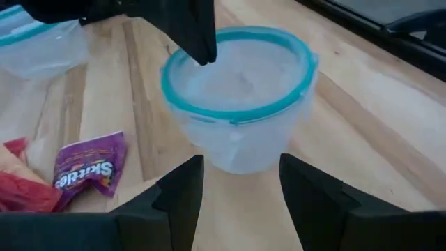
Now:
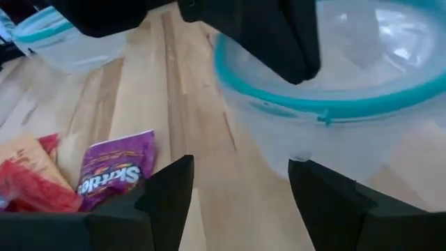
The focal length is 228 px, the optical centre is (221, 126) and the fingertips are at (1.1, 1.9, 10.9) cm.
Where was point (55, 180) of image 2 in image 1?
[30, 178]
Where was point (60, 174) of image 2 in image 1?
[34, 173]
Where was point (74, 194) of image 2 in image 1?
[53, 188]
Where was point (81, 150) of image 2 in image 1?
[51, 152]
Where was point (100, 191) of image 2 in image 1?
[78, 183]
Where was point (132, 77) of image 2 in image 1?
[96, 84]
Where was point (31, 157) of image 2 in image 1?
[2, 161]
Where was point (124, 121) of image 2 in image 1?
[92, 125]
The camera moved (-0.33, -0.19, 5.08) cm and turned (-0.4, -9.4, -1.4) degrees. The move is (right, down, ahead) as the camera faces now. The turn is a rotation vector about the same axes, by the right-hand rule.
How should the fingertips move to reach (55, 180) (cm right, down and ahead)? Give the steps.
Same point in image 1: (30, 178)
Lens distortion: small
Without the rotation = (30, 178) rotated by (0.4, 9.4, 1.4) degrees = (86, 167)
Shift in x = 86 - 55 = 31 px
Pixels from centre = 86 - 221 = -135 px
Depth = (focal length * move right - pixels from centre * move ahead) / shift = (228 * (-0.33) - (-135) * 5.08) / 31 = (-75.24 - (-685.8)) / 31 = 610.56 / 31 = 19.7 cm
Right of the camera: about -14.5 cm
Down from the camera: about 4.7 cm
Offset = (right, down, depth) - fingertips = (-14.5, 4.7, 19.7) - (1.1, 1.9, 10.9) = (-15.6, 2.8, 8.8) cm
Is that point where the fingertips would close? no
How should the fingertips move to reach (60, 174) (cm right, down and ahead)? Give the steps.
Same point in image 1: (34, 173)
Lens distortion: small
Without the rotation = (34, 173) rotated by (0.4, 9.4, 1.4) degrees = (89, 163)
Shift in x = 89 - 60 = 29 px
Pixels from centre = 89 - 221 = -132 px
Depth = (focal length * move right - pixels from centre * move ahead) / shift = (228 * (-0.33) - (-132) * 5.08) / 29 = (-75.24 - (-670.56)) / 29 = 595.32 / 29 = 20.5 cm
Right of the camera: about -14.6 cm
Down from the camera: about 4.4 cm
Offset = (right, down, depth) - fingertips = (-14.6, 4.4, 20.5) - (1.1, 1.9, 10.9) = (-15.7, 2.5, 9.6) cm
Is that point where the fingertips would close? no
